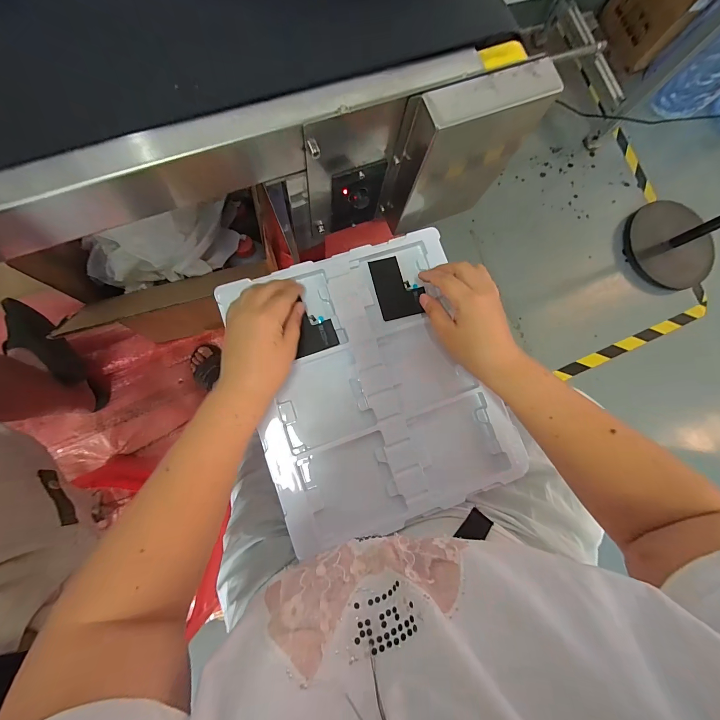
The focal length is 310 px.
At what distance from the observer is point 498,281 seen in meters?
1.058

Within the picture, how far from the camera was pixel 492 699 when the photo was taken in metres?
0.143

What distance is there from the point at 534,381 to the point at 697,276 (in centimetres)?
138.6

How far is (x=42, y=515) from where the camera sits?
37.5 centimetres

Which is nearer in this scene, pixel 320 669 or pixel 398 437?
pixel 320 669

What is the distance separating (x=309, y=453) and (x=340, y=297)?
18.1cm

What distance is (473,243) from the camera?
1.067 meters

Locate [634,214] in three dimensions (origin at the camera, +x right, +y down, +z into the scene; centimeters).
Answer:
(99.9, -53.0, 113.6)

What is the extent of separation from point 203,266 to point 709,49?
1.737 meters

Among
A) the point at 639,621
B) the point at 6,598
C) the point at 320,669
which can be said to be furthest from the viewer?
the point at 6,598

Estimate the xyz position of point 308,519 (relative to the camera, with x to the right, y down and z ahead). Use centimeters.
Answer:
(-5.5, 17.0, 33.2)

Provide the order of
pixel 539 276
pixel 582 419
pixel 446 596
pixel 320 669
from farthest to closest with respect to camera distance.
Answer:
pixel 539 276 > pixel 582 419 > pixel 446 596 > pixel 320 669

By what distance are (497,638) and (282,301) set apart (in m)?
0.295

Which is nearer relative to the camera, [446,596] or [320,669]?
[320,669]

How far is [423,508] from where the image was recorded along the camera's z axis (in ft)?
1.137

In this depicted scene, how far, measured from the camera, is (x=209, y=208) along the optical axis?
25.36 inches

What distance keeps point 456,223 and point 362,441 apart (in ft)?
3.161

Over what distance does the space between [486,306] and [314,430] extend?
224 millimetres

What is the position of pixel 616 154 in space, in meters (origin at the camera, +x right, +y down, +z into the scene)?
(0.967, -0.775, 1.178)

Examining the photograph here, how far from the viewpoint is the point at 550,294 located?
1.071 meters

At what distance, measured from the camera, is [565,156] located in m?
1.158

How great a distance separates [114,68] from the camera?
17.56 inches

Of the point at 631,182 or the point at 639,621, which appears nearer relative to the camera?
the point at 639,621
